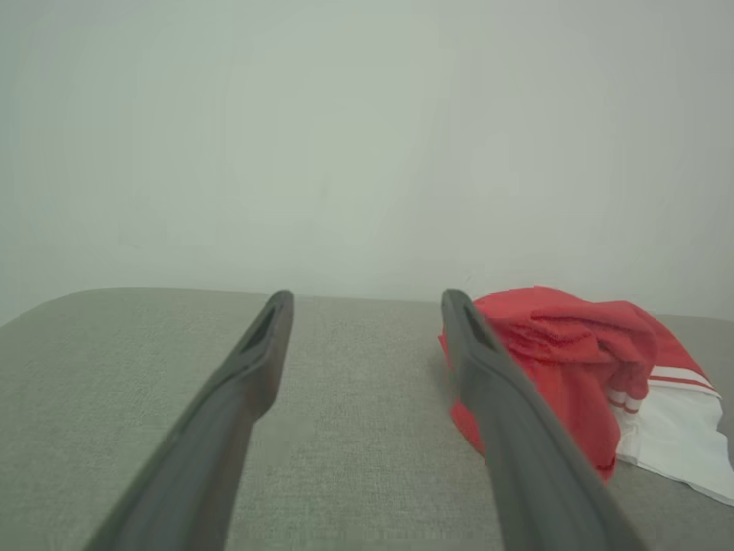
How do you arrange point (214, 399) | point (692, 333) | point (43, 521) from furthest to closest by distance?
1. point (692, 333)
2. point (43, 521)
3. point (214, 399)

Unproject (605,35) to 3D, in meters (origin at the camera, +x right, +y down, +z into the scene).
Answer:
(0.367, -0.369, 0.570)

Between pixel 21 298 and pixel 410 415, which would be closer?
pixel 410 415

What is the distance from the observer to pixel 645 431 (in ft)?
0.952

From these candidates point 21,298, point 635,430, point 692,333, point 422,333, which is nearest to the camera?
point 635,430

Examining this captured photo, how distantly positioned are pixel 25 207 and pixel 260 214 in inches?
15.11

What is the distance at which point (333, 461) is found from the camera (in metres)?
0.244

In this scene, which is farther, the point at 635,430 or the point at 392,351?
the point at 392,351

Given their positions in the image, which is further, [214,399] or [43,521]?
[43,521]

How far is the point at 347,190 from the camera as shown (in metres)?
0.617

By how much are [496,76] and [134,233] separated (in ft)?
2.076

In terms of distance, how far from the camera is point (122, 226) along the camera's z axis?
60.8 centimetres

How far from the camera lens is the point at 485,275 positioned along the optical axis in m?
0.683

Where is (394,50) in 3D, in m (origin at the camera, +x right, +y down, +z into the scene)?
(0.041, -0.333, 0.557)

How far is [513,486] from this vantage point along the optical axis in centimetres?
6.2

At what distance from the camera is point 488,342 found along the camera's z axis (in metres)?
0.087

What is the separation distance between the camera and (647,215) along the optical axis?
0.669 metres

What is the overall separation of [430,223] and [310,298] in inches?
10.41

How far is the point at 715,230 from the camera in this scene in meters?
0.689

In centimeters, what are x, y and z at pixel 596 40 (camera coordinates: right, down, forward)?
(35.4, -36.2, 57.2)

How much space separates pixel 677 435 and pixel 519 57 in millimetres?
544

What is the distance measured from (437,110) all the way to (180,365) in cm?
51.0

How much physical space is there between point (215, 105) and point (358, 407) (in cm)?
50.2
